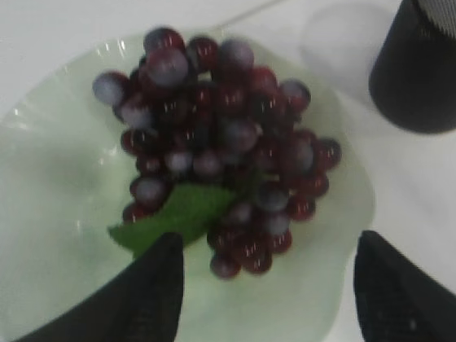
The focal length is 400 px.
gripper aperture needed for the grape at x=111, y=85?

1.7 centimeters

